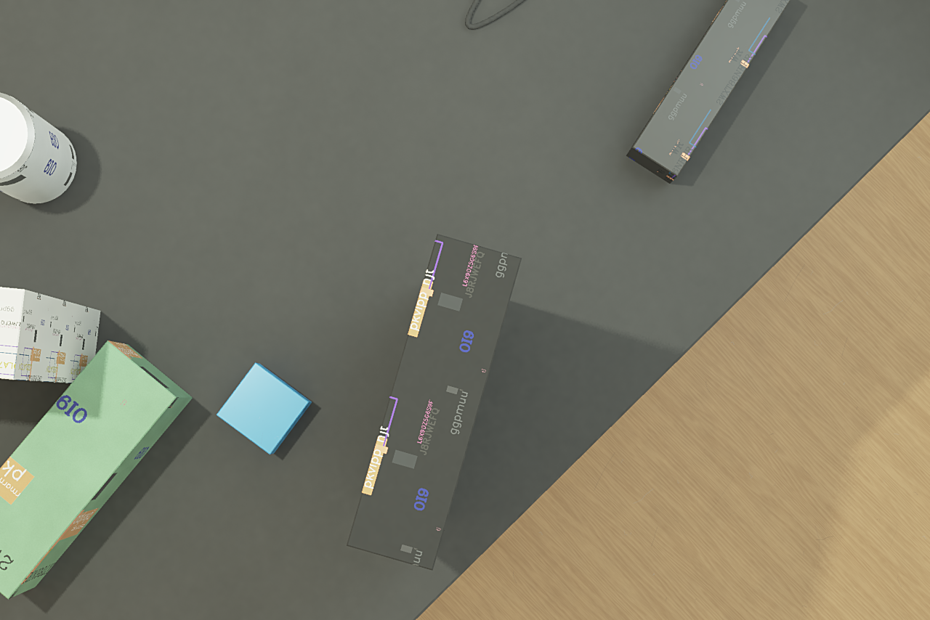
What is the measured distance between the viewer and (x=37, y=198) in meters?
1.067

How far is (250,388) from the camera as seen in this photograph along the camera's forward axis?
3.472ft

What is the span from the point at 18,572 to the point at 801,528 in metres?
1.069

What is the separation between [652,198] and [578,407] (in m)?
0.184

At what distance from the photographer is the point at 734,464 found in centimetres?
173.7

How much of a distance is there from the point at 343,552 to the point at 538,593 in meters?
0.693

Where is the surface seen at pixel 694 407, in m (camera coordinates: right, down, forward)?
(0.301, 0.128, 1.741)

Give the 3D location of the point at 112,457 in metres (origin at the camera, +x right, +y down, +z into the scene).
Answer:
(-0.268, 0.112, 1.010)

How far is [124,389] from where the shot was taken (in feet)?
3.327

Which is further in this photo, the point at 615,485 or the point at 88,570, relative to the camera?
the point at 615,485

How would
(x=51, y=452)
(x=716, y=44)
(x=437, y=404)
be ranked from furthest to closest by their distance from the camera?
(x=716, y=44), (x=51, y=452), (x=437, y=404)

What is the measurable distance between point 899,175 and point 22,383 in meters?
1.189

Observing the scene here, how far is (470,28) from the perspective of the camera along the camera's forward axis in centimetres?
110.7

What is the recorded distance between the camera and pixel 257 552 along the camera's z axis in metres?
1.075

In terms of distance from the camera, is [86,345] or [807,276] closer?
[86,345]

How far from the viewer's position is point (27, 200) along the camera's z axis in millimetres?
1072

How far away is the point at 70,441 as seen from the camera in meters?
1.010

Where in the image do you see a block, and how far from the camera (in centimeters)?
(264, 408), 105.7 centimeters
